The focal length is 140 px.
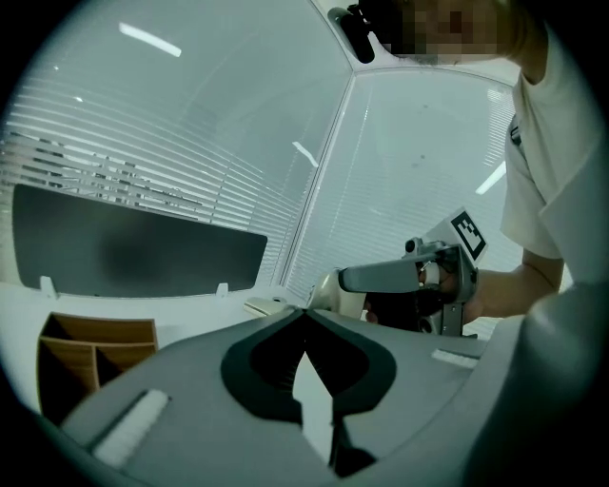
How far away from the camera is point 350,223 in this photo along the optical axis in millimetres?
537

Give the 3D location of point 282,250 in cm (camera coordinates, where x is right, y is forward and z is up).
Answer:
(-10.6, 67.1, -4.5)

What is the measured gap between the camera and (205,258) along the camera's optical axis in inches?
15.81

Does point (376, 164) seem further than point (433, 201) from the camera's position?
Yes

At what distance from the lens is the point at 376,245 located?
48.3 cm

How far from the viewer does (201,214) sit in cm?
36.9

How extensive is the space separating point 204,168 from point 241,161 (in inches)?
4.74

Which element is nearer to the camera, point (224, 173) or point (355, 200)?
point (224, 173)

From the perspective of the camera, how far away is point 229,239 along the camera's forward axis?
1.504ft

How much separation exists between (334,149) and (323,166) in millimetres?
97

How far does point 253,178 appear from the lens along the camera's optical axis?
46.0cm

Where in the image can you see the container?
(90, 351)

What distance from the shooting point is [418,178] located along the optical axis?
1.337 feet

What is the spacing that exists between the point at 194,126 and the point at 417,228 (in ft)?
2.408

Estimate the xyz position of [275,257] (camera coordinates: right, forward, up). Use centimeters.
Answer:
(-13.7, 66.6, -7.6)

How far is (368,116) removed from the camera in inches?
19.64

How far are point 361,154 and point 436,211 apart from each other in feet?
1.187

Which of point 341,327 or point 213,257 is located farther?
point 213,257
